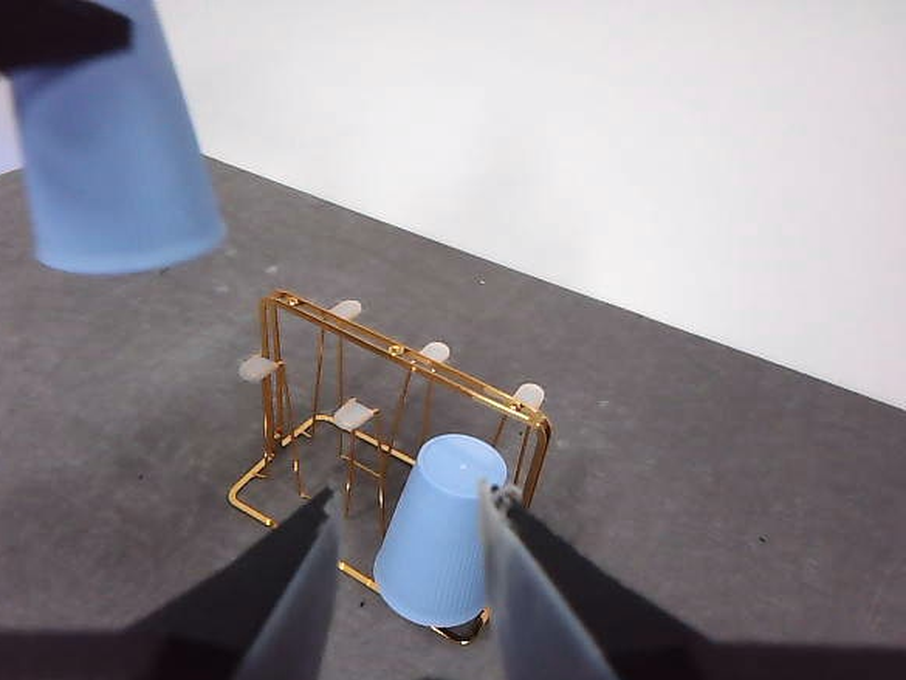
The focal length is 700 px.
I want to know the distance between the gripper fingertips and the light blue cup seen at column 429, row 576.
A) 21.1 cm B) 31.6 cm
B)
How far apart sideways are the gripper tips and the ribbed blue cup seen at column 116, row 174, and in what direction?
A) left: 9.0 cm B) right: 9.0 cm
A)
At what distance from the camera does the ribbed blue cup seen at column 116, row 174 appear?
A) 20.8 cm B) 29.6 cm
A)
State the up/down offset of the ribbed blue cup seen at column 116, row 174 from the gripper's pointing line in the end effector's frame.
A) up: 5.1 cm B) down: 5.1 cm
A)
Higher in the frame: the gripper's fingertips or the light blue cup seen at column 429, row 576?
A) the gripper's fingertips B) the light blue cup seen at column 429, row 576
A)
